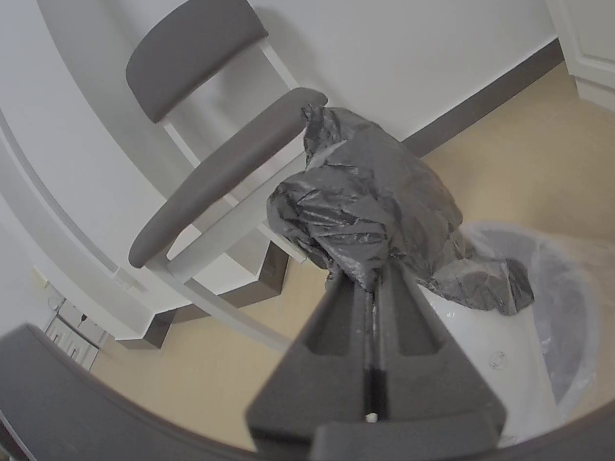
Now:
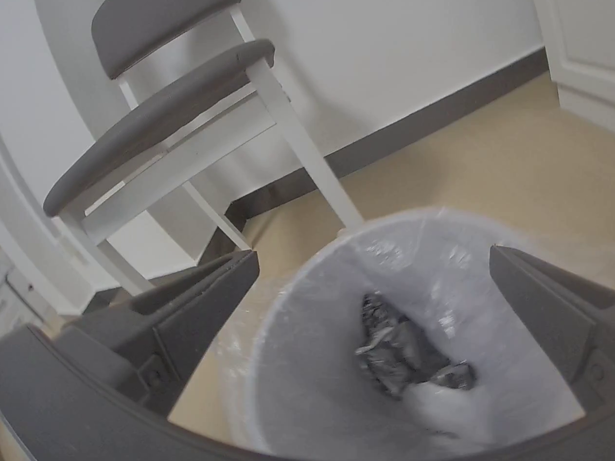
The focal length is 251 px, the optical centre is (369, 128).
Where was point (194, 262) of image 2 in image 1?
[254, 278]
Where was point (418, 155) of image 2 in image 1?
[450, 156]
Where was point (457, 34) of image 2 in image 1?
[475, 36]
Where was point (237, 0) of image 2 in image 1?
[265, 34]
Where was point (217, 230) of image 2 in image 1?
[271, 244]
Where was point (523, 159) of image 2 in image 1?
[548, 154]
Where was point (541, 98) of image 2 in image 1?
[561, 89]
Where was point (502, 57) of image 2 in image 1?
[520, 52]
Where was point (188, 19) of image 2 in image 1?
[222, 59]
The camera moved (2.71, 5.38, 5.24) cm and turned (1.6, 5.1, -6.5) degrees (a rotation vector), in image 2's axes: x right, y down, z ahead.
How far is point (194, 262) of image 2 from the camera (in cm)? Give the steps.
Match in image 1: (254, 278)
Lens distortion: too large to triangulate
Depth by eye ≈ 55.3 cm
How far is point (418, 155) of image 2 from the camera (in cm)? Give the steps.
Match in image 1: (450, 156)
Lens distortion: small
Without the rotation = (450, 156) rotated by (-1.6, -5.1, 6.5) degrees = (422, 170)
Disparity in y = 170 - 155 = 15 px
Pixels from centre = 170 - 128 = 42 px
Depth = (focal length * move down - pixels from centre * move ahead) / disparity = (251 * 5.38 - 42 * 5.24) / 15 = (1350.38 - 220.08) / 15 = 1130.3 / 15 = 75.4 cm
